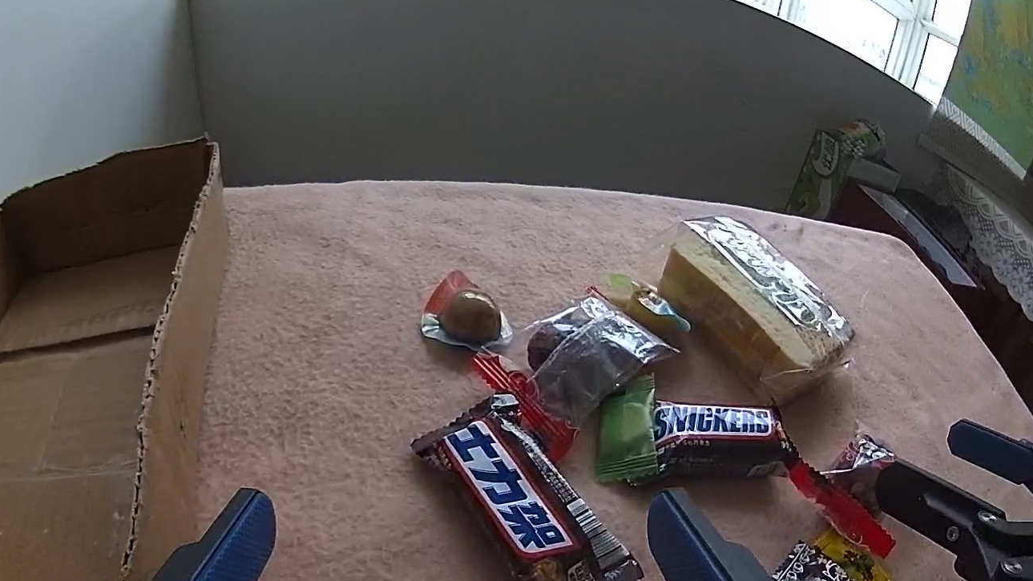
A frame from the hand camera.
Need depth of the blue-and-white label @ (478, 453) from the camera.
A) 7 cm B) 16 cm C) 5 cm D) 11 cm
B)
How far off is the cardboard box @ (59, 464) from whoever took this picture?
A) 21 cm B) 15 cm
B)
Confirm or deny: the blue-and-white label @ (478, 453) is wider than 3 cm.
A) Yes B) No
B)
